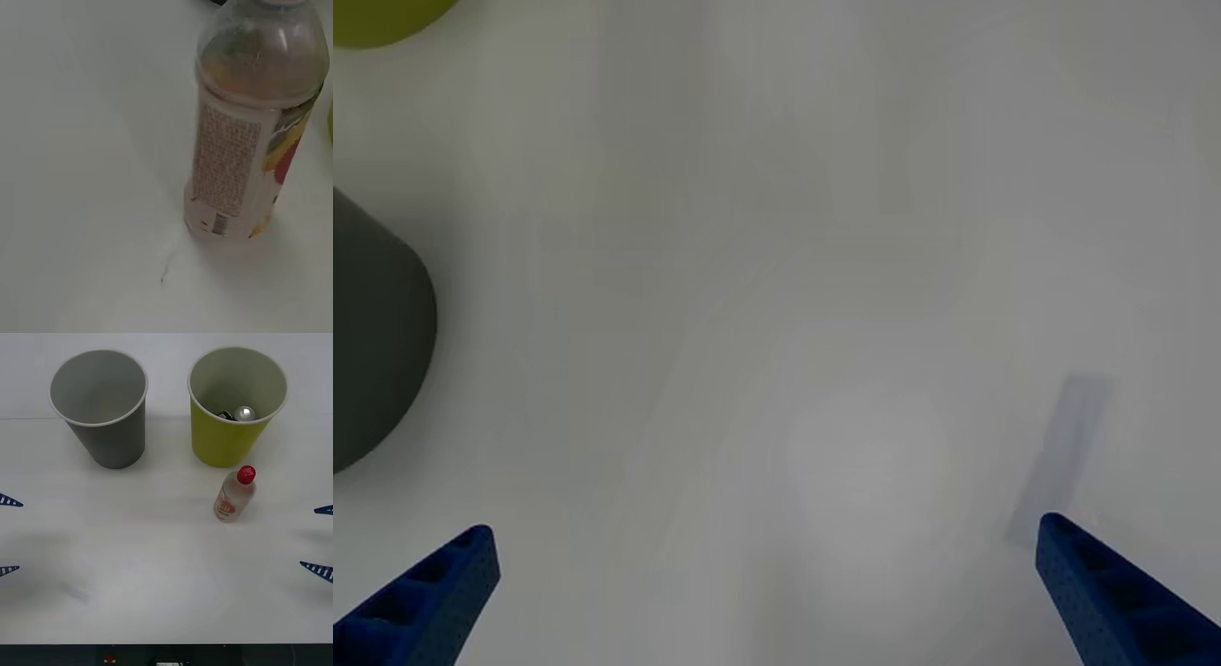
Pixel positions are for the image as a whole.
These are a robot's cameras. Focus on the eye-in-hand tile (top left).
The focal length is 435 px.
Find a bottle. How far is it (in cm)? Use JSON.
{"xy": [259, 87], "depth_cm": 19.9}
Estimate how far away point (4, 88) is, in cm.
39.8
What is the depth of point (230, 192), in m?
0.27
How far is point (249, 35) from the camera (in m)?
0.19
